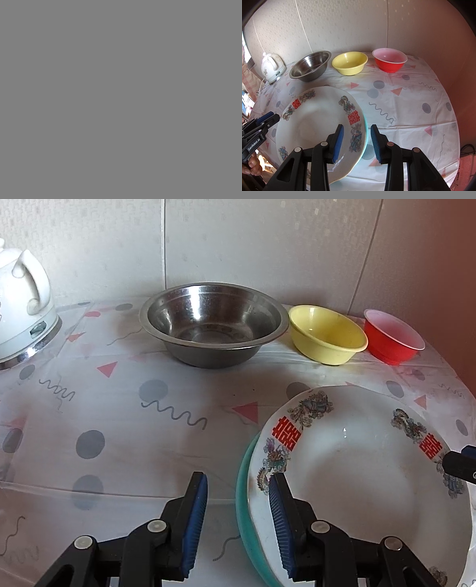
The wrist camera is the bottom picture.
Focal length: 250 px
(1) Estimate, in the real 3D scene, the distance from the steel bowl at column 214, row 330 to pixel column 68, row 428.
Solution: around 22.8 centimetres
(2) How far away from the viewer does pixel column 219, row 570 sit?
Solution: around 13.5 centimetres
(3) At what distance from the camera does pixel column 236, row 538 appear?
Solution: around 15.3 centimetres
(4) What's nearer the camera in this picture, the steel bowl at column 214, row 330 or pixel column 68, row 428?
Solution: pixel column 68, row 428
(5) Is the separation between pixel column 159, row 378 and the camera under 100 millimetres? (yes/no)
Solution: no
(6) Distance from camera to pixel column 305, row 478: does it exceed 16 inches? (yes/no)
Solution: no
